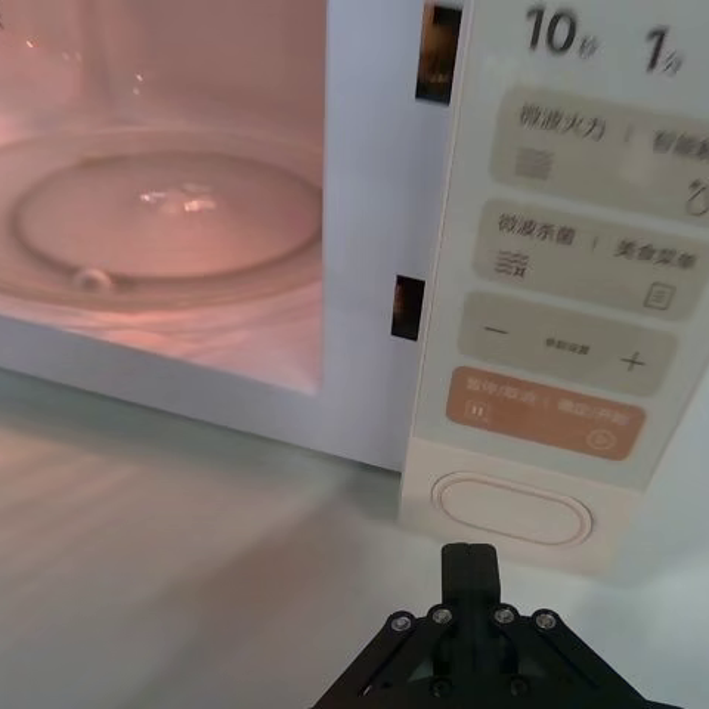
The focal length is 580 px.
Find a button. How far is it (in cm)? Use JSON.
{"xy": [504, 508], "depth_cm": 20.9}
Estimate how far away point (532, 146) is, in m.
0.138
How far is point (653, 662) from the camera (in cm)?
21.5
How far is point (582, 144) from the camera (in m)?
0.135
